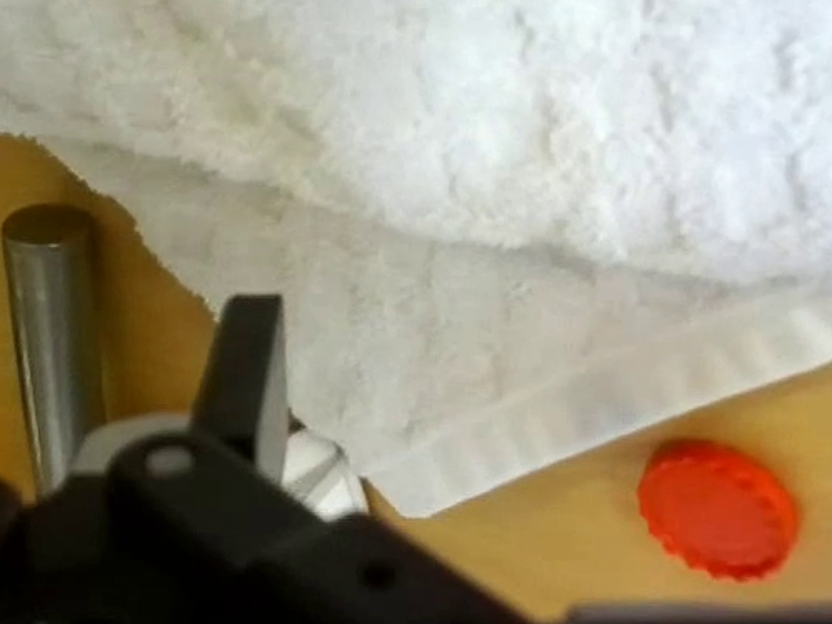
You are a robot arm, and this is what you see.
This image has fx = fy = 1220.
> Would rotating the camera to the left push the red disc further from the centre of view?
Yes.
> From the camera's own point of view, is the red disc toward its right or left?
Right.
